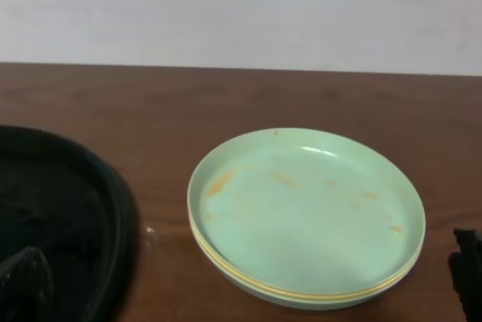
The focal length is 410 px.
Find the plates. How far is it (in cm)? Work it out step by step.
Location: (306, 214)
Opposite edges: (190, 219), (425, 219)
Size in pixels = 425 - 190 = 235 px
Actual size: about 18.0 cm
Depth = focal length * actual size / size in pixels = 410 * 18.0 / 235 = 31.4 cm
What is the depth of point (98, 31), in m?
0.596
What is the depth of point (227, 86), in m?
0.568
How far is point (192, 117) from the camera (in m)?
0.492
